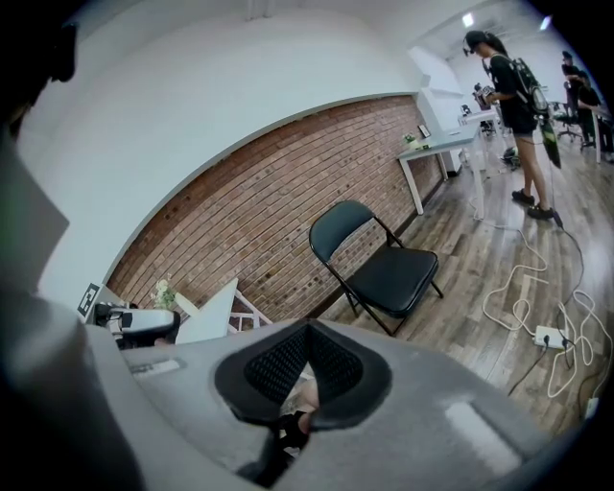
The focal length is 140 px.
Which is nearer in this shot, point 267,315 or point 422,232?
point 267,315

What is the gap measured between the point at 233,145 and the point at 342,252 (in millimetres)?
1111

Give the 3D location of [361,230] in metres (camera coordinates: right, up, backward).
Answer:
(0.454, 0.168, -1.258)

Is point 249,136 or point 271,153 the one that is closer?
point 249,136

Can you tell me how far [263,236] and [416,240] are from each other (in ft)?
4.624

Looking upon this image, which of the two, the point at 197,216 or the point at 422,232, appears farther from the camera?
the point at 422,232

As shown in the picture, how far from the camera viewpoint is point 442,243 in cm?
102.2

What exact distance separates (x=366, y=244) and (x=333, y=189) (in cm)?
59.1

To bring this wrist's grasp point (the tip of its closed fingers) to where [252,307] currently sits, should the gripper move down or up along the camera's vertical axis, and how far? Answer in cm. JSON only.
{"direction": "down", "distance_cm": 33.4}

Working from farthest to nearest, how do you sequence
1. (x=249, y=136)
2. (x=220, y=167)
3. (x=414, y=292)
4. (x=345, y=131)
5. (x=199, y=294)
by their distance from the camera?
(x=345, y=131), (x=199, y=294), (x=220, y=167), (x=249, y=136), (x=414, y=292)

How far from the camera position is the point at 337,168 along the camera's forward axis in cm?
107.3

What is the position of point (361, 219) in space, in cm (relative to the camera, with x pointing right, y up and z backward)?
(28.9, 17.3, -79.6)

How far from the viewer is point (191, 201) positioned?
76.2cm

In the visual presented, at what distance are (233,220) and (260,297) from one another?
59.8 centimetres

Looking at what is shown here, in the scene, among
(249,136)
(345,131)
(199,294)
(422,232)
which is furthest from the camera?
(422,232)

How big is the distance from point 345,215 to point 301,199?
1.273 ft

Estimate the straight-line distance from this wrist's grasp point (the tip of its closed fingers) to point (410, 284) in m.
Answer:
0.647

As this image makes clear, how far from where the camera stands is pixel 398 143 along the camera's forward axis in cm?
126.2

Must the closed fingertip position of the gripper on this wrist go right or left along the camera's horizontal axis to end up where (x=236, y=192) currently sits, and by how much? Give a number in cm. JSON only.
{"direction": "left", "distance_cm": 47.6}

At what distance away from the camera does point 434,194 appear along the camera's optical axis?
162.2 centimetres

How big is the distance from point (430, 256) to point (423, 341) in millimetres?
492

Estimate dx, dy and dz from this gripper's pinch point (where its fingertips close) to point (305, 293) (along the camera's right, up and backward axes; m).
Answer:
(-0.033, -0.318, -1.073)

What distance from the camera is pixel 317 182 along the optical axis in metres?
1.038

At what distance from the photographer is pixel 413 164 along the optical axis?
139.4 centimetres

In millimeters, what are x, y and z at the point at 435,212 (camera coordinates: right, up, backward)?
(1452, 432, -1367)

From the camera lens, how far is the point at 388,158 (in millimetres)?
1237

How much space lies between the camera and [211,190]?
0.797 meters
